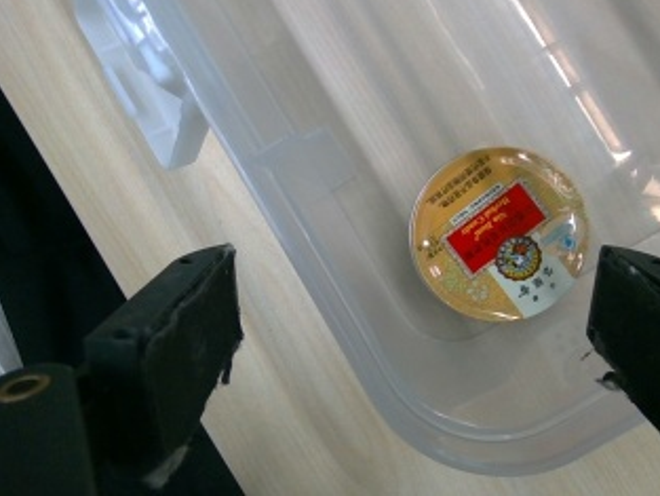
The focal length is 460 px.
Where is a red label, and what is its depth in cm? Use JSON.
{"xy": [505, 235], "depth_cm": 18.0}
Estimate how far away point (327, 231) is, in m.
0.21
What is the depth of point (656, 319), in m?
0.08
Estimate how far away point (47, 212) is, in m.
0.25
